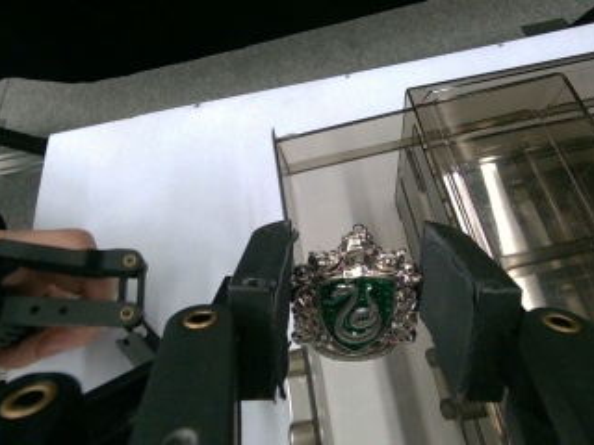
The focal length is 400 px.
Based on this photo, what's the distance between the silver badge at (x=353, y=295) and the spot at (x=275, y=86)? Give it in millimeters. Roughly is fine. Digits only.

1086

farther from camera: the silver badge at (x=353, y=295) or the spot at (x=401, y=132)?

spot at (x=401, y=132)

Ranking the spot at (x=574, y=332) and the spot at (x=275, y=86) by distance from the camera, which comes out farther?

spot at (x=275, y=86)

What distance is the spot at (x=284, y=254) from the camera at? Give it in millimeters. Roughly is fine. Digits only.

84

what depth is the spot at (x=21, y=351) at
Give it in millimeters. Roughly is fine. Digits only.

216

